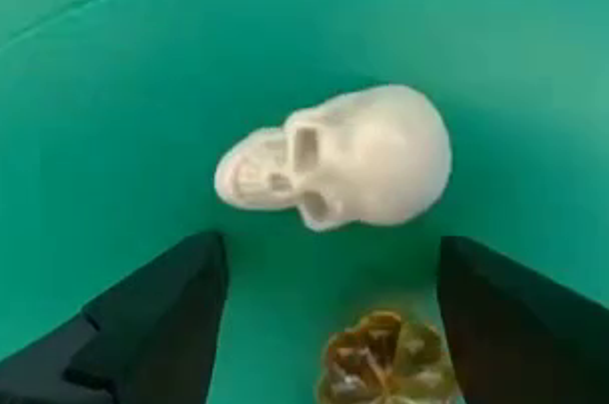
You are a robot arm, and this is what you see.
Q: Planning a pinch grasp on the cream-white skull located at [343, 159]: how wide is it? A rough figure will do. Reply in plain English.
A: Just about 2 cm.
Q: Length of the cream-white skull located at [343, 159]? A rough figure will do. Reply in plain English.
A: It comes to about 4 cm.
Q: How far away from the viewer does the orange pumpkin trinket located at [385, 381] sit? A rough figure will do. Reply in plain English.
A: Close to 10 cm.
